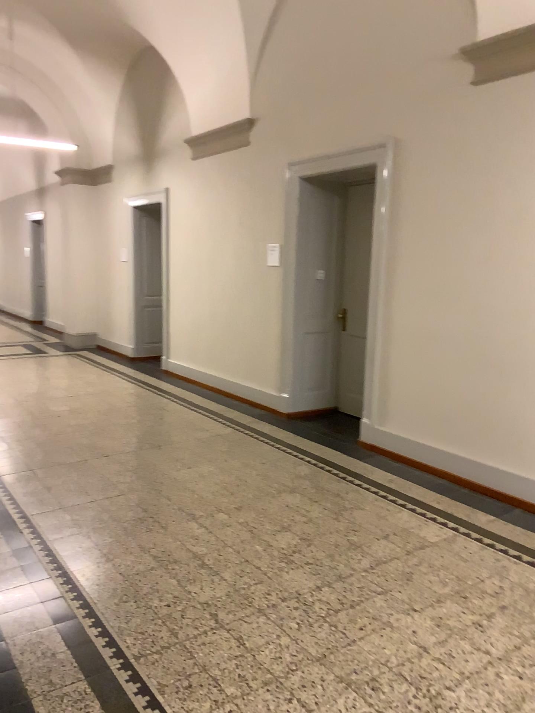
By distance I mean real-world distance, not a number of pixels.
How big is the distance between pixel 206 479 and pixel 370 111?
3177mm

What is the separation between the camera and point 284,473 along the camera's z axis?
4.39 meters

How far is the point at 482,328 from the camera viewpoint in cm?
408

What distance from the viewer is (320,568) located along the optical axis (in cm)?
305

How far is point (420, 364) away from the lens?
180 inches

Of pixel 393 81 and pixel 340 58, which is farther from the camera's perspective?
pixel 340 58

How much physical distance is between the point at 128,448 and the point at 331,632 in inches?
110

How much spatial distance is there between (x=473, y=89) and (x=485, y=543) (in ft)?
9.73

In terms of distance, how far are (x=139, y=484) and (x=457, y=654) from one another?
7.87ft

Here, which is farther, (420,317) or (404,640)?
(420,317)

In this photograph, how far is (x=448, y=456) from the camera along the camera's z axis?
4.34 meters

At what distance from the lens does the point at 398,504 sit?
12.7 ft

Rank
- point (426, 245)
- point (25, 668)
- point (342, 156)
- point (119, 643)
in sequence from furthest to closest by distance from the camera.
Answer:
point (342, 156)
point (426, 245)
point (119, 643)
point (25, 668)

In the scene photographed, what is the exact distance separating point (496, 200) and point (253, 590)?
114 inches

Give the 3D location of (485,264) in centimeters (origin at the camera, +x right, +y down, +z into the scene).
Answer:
(149, -57, 403)

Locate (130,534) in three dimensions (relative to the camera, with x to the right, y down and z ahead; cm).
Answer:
(-77, 106, 335)

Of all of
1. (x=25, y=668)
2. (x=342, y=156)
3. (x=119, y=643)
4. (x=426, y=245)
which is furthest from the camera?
(x=342, y=156)

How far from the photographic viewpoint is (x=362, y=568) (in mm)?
3057

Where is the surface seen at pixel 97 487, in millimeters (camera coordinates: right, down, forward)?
(-1154, 949, 4035)

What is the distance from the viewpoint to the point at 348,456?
4793 millimetres

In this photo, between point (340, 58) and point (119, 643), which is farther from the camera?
point (340, 58)

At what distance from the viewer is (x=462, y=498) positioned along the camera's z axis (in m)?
3.99

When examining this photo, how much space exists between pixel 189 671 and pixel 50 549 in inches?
49.8
